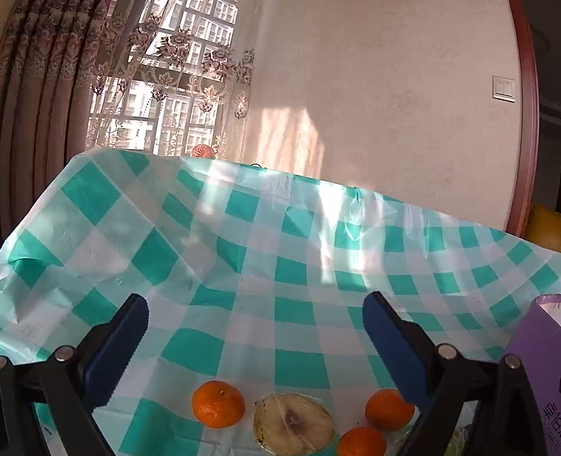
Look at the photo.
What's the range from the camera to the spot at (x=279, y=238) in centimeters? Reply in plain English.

Measured from the camera, the spot at (x=279, y=238) is 51.2 centimetres away.

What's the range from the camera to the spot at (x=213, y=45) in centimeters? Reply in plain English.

Measured from the camera, the spot at (x=213, y=45) is 105.8 centimetres away.

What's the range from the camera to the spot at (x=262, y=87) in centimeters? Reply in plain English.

Measured from the camera, the spot at (x=262, y=87) is 111.7 centimetres away.

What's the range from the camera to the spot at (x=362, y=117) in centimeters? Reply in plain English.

Measured from the camera, the spot at (x=362, y=117) is 104.3 centimetres away.

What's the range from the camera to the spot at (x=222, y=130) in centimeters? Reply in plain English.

Measured from the camera, the spot at (x=222, y=130) is 129.0 centimetres away.

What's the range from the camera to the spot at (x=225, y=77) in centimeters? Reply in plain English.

Measured from the camera, the spot at (x=225, y=77) is 110.9 centimetres away.

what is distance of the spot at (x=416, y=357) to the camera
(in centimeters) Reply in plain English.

The spot at (x=416, y=357) is at a depth of 6.9 centimetres.

